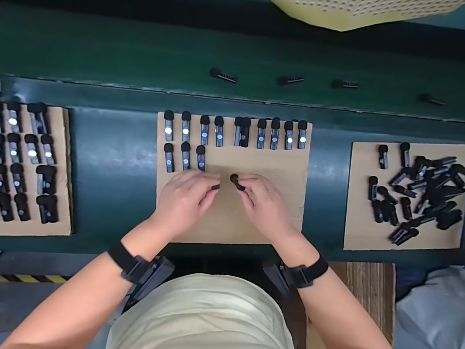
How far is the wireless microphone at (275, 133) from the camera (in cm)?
47.9
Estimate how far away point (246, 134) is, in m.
0.461
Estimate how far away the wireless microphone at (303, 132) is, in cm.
48.2
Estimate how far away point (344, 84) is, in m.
0.529
